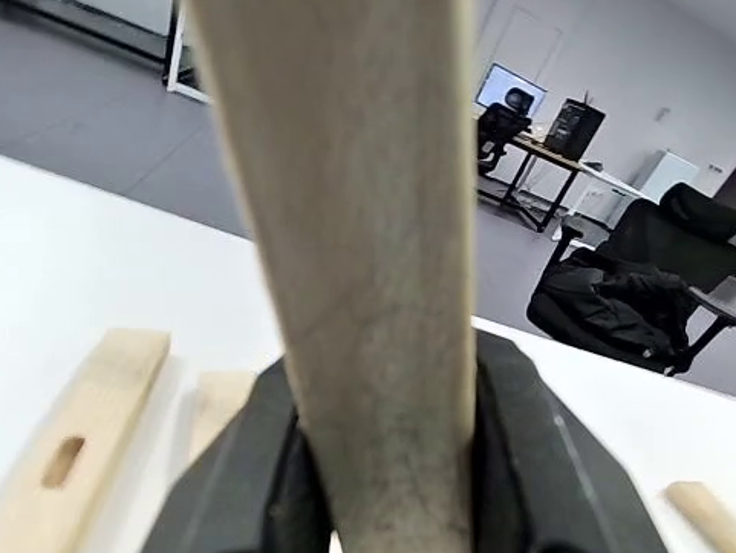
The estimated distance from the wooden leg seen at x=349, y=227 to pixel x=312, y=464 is 34 millimetres.
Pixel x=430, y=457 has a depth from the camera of 61 millimetres.
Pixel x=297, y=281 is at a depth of 55 millimetres.
